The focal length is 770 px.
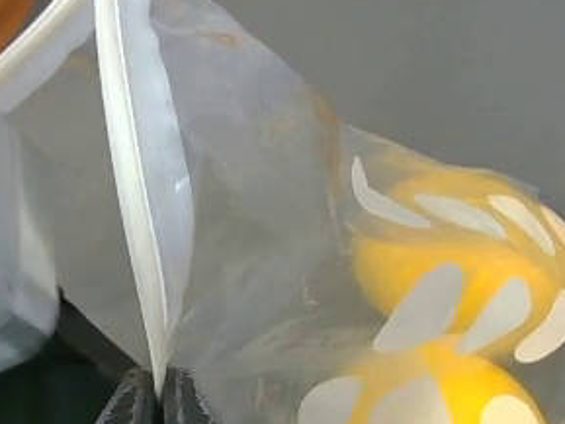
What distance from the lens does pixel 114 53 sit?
14.2cm

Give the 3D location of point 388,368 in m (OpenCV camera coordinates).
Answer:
(0.036, 0.055, 0.271)

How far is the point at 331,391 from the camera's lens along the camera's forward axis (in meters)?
0.27

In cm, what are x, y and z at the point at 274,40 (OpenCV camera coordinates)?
(-0.5, -8.9, 40.9)

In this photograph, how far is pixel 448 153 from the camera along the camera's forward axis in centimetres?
36.5

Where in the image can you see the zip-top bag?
[239, 174]

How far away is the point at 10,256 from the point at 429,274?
19.8 cm

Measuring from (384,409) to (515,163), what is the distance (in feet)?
0.48

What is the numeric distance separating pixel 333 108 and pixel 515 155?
87 millimetres

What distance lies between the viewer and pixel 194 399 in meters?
0.12

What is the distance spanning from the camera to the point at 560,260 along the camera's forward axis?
0.982ft

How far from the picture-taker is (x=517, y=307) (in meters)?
0.28

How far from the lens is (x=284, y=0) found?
0.42 m

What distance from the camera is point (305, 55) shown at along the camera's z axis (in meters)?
0.40
